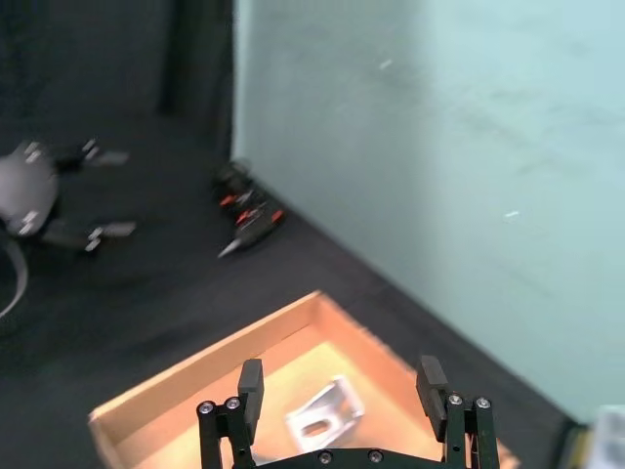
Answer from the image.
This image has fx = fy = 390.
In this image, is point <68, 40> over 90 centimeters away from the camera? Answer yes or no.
no

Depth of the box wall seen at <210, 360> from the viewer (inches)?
11.4 inches

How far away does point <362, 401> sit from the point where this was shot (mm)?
326 millimeters

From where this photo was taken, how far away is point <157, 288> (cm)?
37.8 centimeters

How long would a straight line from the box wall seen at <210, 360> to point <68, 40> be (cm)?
69.3 centimeters

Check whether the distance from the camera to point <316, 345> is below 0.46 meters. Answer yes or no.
yes

